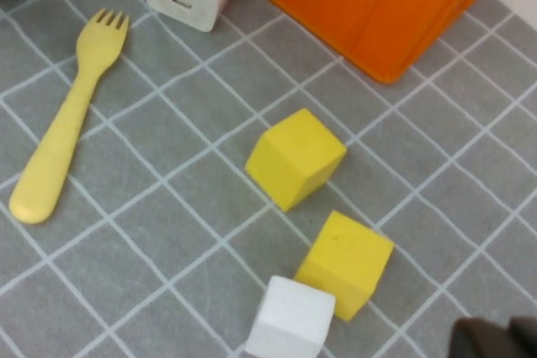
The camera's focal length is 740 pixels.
For a 0.1 m opening, is the yellow cube @ (297, 154) narrow enough? True or false? true
